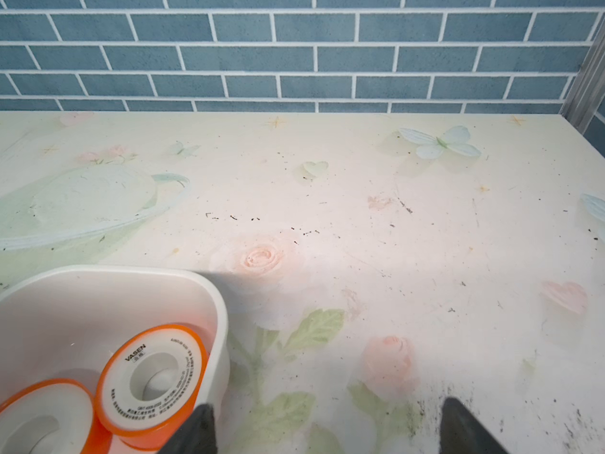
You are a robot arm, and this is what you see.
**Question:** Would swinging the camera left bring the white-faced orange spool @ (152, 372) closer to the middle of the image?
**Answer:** Yes

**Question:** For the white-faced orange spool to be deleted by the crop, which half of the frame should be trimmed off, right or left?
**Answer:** Left

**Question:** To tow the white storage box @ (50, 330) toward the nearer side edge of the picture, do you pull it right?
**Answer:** No

